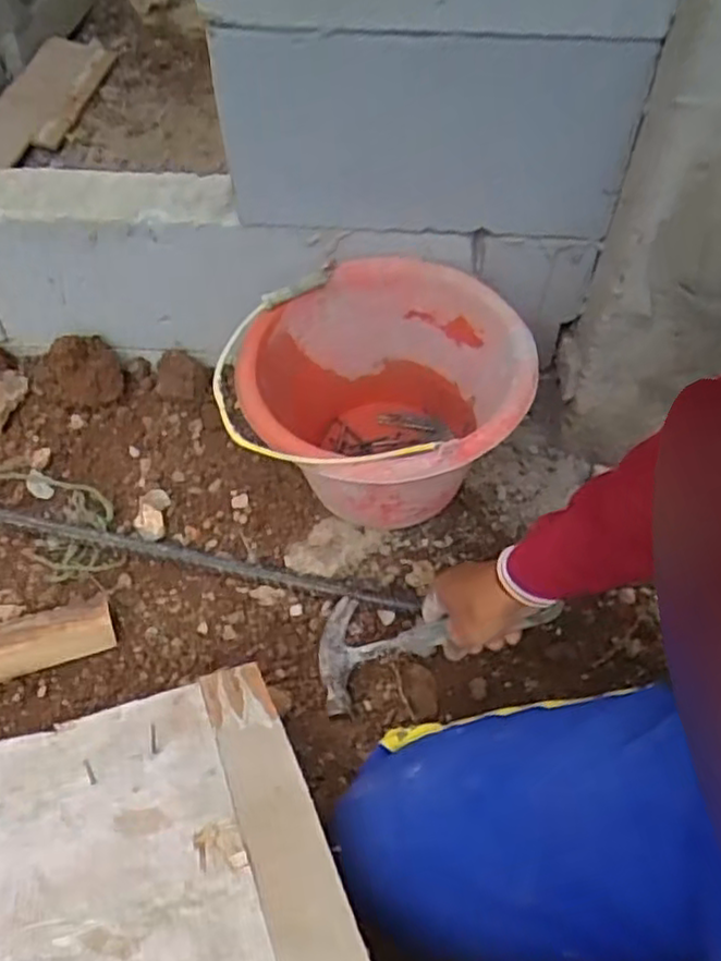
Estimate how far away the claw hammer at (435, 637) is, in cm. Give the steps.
Opposite edges: (328, 711), (562, 604)
True span across the line of sight ≈ 25.1 cm
Span in the image = √((562 − 328)² + (711 − 604)²) = 257 px
Focal length ≈ 770 px
Depth = focal length × true span ÷ span in the image = 770 × 25.1 ÷ 257 = 75.2 cm
